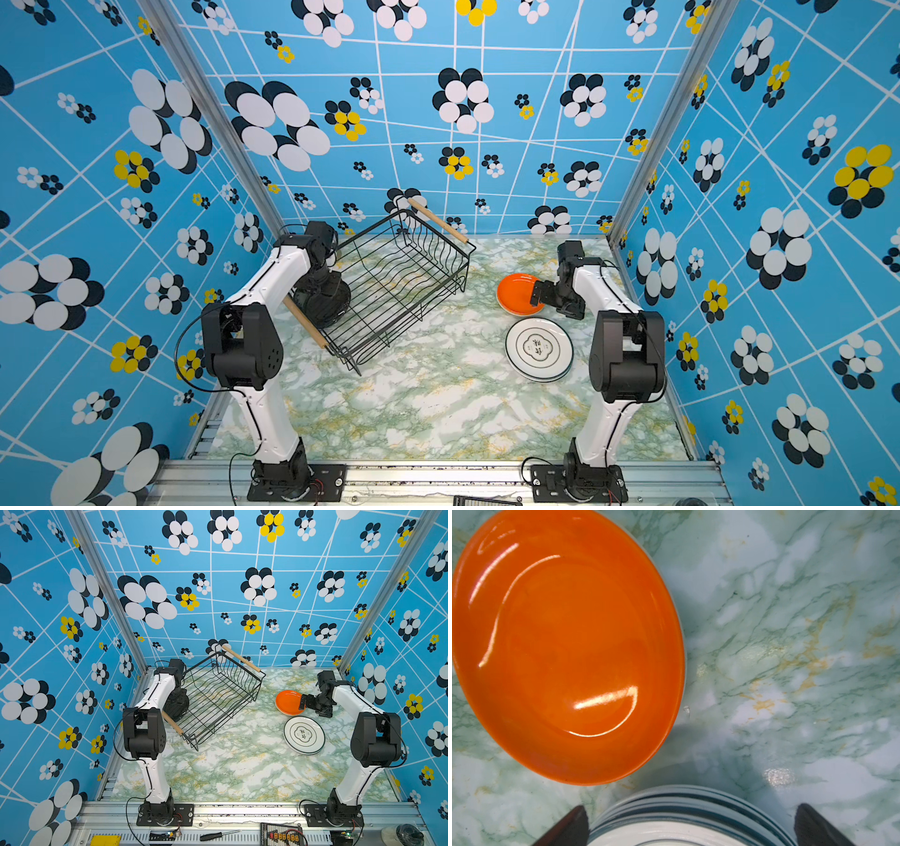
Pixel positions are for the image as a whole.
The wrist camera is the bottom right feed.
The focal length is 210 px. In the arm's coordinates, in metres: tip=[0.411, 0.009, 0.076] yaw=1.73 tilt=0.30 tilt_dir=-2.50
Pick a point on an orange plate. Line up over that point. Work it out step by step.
Orange plate: pixel (567, 641)
Where the gripper would land: (700, 750)
Offset right in the picture ≈ -0.089 m
Offset up in the picture ≈ 0.073 m
Picture right, in the arm's axes = (cos(yaw), sin(yaw)) = (cos(1.73), sin(1.73)) = (-0.159, 0.987)
Picture up, in the arm's axes = (-sin(yaw), cos(yaw)) = (-0.987, -0.159)
Move = offset right × picture right + offset up × picture up = -0.089 × (-0.159, 0.987) + 0.073 × (-0.987, -0.159) = (-0.058, -0.099) m
Goal = tip + move = (0.411, 0.009) + (-0.058, -0.099) = (0.353, -0.090) m
Distance to move = √((-0.058)² + (-0.099)²) = 0.115 m
Lined up already (within 0.02 m)? 0.115 ≥ 0.02, so no
